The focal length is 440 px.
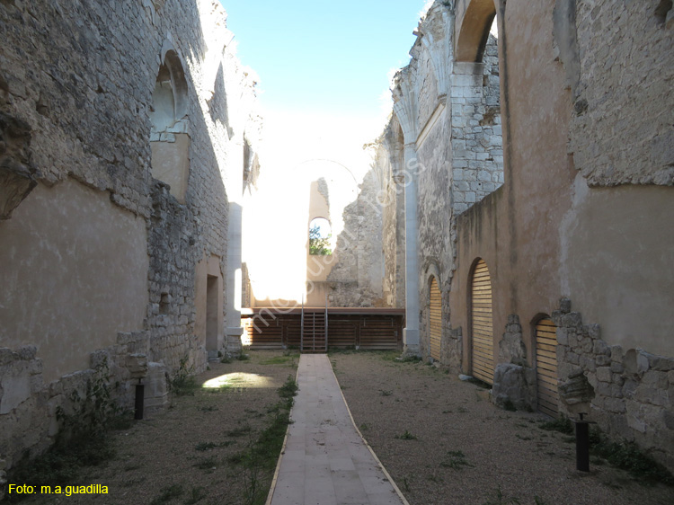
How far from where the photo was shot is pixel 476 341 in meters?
9.11

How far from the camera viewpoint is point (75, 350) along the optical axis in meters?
4.79

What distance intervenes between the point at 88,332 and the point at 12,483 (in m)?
1.86

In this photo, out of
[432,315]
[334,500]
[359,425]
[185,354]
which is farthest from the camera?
[432,315]

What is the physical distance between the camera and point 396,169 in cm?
1641

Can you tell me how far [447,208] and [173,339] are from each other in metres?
6.86

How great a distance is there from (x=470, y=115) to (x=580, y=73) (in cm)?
533

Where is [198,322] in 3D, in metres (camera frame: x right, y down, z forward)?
(-3.22, 1.61, 10.29)

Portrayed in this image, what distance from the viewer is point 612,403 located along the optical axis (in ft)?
15.3

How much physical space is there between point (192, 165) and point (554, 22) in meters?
7.33

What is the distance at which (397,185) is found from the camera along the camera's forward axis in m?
16.7

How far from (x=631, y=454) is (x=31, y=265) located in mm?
5824

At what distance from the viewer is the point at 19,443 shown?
12.2 feet

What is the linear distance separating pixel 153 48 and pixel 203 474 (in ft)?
21.5

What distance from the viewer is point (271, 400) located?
7.21m

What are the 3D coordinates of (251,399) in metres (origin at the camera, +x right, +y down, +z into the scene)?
(-1.40, 2.39, 7.23)

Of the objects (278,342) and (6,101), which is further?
(278,342)

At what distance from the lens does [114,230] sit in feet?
19.1

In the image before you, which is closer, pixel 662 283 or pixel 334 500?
pixel 334 500

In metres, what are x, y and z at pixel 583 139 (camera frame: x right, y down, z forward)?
(2.91, -1.33, 5.23)

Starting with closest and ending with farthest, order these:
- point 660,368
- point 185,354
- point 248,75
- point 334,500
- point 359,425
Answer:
point 334,500 → point 660,368 → point 359,425 → point 185,354 → point 248,75

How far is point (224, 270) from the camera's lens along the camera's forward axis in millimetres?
13305

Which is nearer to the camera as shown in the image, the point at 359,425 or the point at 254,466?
the point at 254,466
